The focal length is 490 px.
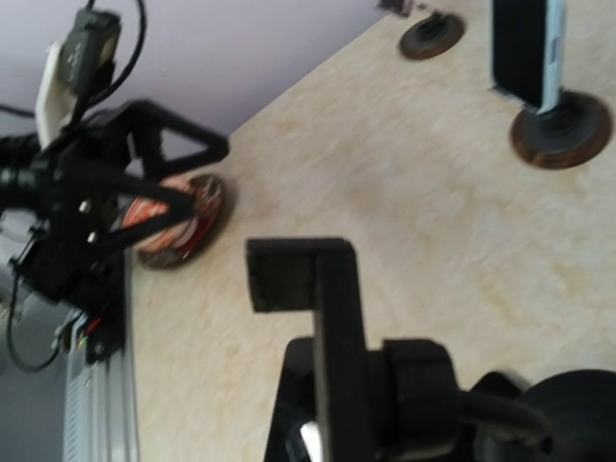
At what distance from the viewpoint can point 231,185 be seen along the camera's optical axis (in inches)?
26.29

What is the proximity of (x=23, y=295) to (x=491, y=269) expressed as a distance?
839 millimetres

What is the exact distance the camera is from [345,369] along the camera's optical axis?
0.091 m

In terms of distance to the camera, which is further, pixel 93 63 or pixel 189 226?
pixel 189 226

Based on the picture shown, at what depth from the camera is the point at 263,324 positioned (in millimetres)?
478

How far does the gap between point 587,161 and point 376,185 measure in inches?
8.17

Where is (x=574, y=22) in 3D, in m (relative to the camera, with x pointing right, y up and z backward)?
(0.297, 0.229, -0.474)

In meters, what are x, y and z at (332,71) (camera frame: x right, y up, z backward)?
(0.043, 0.233, -0.697)

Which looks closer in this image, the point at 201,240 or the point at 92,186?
the point at 92,186

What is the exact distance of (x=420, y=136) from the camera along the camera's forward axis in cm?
50.9

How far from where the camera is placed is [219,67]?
28.76 inches

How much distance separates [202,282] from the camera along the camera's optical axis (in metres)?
0.576

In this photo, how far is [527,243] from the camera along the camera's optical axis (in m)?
0.366

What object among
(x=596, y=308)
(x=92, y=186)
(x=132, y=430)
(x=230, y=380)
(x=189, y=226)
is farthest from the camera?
(x=189, y=226)

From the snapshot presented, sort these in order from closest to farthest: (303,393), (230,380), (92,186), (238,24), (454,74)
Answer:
(92,186) → (303,393) → (230,380) → (454,74) → (238,24)

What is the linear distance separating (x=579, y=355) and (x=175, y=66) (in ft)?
2.139

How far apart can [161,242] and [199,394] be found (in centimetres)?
20.7

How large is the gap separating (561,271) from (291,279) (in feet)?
0.973

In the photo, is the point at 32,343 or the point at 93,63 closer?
the point at 93,63

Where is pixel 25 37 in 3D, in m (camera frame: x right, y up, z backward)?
(-0.389, 0.272, -0.607)

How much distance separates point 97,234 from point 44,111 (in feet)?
0.283

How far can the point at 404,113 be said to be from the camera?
1.794 feet

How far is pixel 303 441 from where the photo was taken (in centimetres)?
36.6
